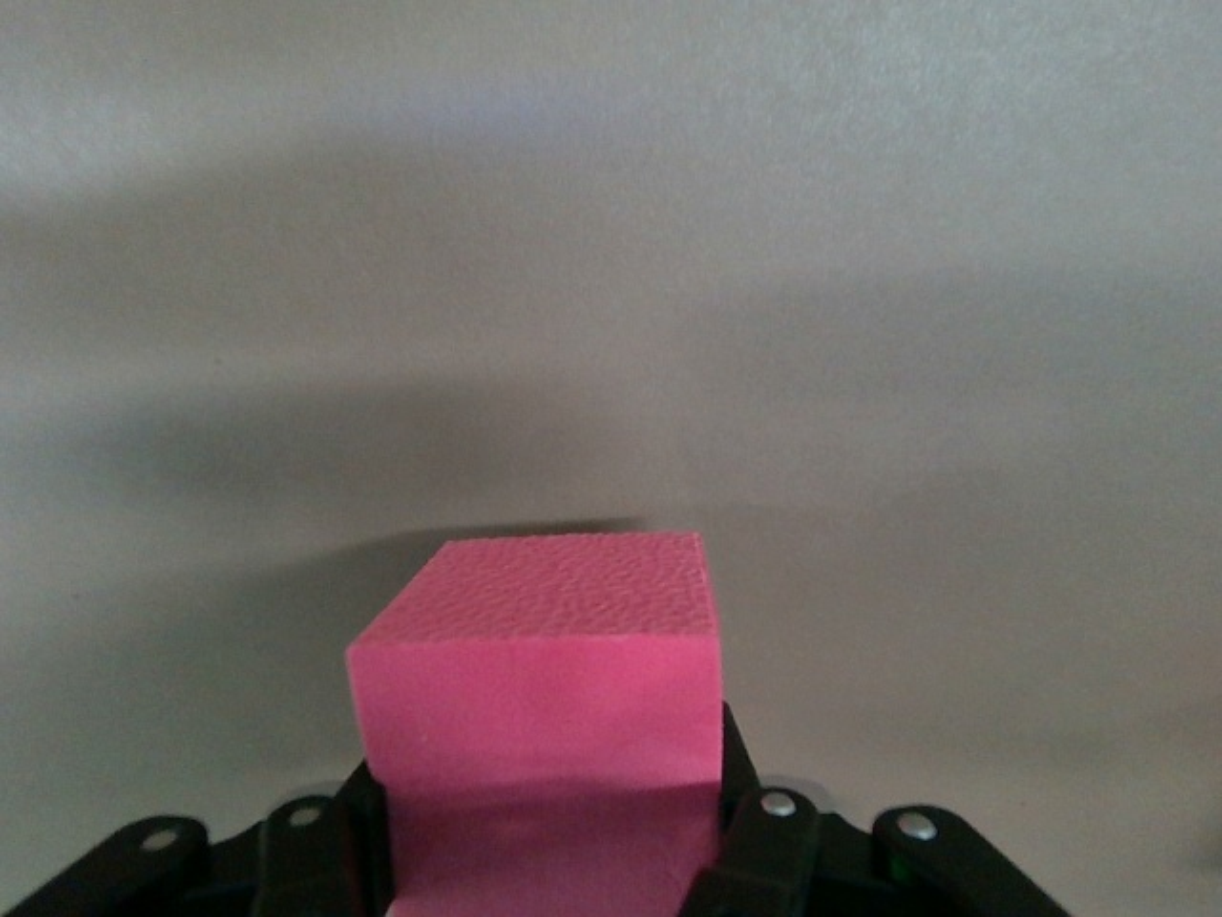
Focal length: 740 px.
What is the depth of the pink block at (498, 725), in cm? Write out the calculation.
Real size: about 5.5 cm
Edge pixels: (359, 725), (720, 725)
Size in pixels = 720 - 359 = 361 px
Depth = focal length * real size / size in pixels = 740 * 5.5 / 361 = 11.3 cm
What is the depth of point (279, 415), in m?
0.197
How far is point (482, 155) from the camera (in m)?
0.178
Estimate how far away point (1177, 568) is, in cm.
21.2
